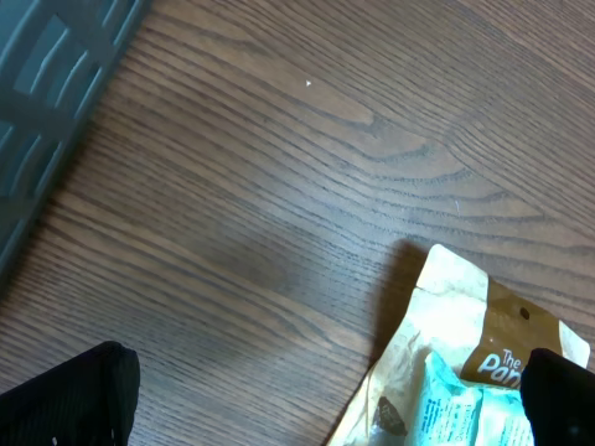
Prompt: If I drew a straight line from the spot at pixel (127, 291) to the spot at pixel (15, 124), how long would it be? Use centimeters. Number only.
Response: 11.6

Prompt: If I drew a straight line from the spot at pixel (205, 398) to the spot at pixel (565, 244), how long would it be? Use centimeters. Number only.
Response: 25.0

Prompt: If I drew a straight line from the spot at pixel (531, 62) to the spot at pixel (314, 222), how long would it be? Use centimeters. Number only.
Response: 17.8

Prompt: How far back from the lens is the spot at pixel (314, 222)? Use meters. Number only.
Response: 0.240

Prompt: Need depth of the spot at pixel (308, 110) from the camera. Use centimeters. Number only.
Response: 23.8

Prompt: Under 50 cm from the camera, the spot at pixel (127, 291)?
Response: Yes

